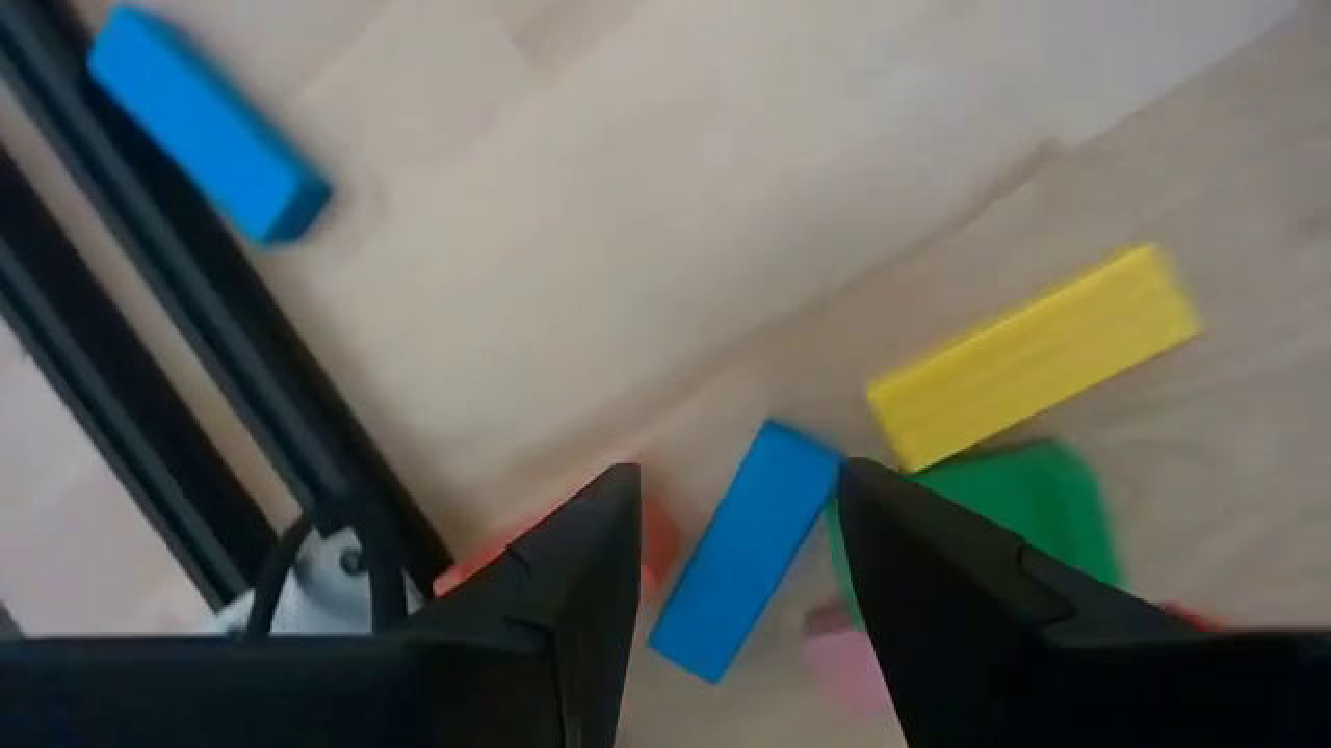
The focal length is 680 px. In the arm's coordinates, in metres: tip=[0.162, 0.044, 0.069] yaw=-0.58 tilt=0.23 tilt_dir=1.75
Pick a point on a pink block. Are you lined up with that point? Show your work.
Pink block: at (843, 663)
Spot straight below the gripper: (754, 396)
Error right in the picture ≈ 0.028 m
Error up in the picture ≈ -0.081 m
Picture right, in the arm's axes = (cos(yaw), sin(yaw)) = (cos(-0.58), sin(-0.58)) = (0.836, -0.548)
Picture up, in the arm's axes = (-sin(yaw), cos(yaw)) = (0.548, 0.836)
Move = error right × picture right + error up × picture up = 0.028 × (0.836, -0.548) + (-0.081) × (0.548, 0.836) = (-0.021, -0.083) m
Target = tip + move = (0.162, 0.044) + (-0.021, -0.083) = (0.141, -0.039) m
Distance to move = √((-0.021)² + (-0.083)²) = 0.086 m
Lined up (within 0.02 m)? 0.086 ≥ 0.02, so no
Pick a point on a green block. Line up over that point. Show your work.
Green block: at (1013, 510)
Spot straight below the gripper: (754, 396)
Error right in the picture ≈ 0.065 m
Error up in the picture ≈ -0.023 m
Picture right, in the arm's axes = (cos(yaw), sin(yaw)) = (cos(-0.58), sin(-0.58)) = (0.836, -0.548)
Picture up, in the arm's axes = (-sin(yaw), cos(yaw)) = (0.548, 0.836)
Move = error right × picture right + error up × picture up = 0.065 × (0.836, -0.548) + (-0.023) × (0.548, 0.836) = (0.042, -0.055) m
Target = tip + move = (0.162, 0.044) + (0.042, -0.055) = (0.204, -0.011) m
Distance to move = √(0.042² + (-0.055)²) = 0.069 m
Lined up to begin with (within 0.02 m)? 0.069 ≥ 0.02, so no
